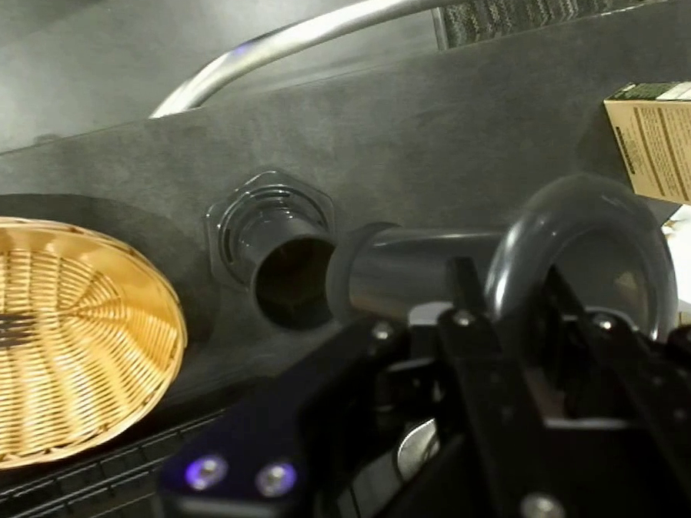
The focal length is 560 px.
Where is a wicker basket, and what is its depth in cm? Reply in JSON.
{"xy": [104, 348], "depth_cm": 40.0}
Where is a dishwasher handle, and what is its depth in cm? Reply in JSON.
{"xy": [343, 27], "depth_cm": 50.5}
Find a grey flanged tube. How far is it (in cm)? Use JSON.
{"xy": [423, 259], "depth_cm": 21.4}
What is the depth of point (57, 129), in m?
1.05
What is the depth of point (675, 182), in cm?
49.4
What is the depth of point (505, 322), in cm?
15.5
